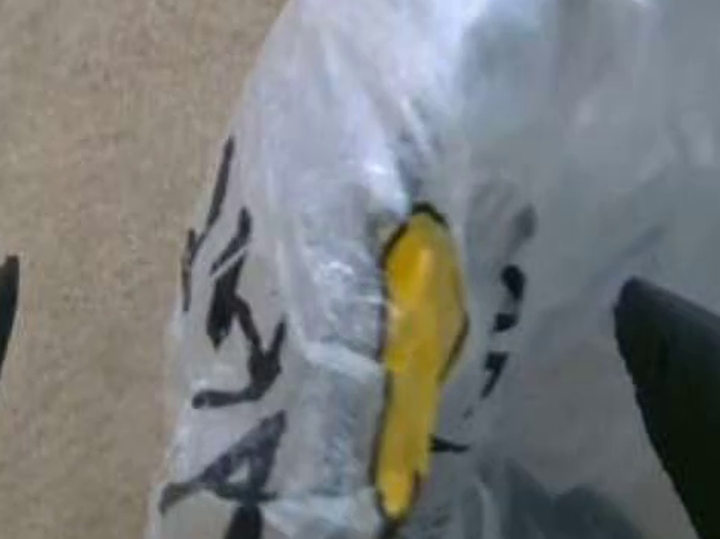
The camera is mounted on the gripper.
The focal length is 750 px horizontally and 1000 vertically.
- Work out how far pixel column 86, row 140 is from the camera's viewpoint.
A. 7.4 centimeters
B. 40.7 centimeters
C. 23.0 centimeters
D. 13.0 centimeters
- B. 40.7 centimeters
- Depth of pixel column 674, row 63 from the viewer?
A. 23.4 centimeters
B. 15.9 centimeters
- B. 15.9 centimeters
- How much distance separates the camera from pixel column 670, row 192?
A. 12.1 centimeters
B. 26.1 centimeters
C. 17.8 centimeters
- C. 17.8 centimeters
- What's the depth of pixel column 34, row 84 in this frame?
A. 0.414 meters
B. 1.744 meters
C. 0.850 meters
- A. 0.414 meters
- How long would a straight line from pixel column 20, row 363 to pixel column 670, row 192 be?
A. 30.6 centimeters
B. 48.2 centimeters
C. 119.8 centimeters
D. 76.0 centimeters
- A. 30.6 centimeters
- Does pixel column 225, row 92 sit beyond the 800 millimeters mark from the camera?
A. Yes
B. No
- B. No
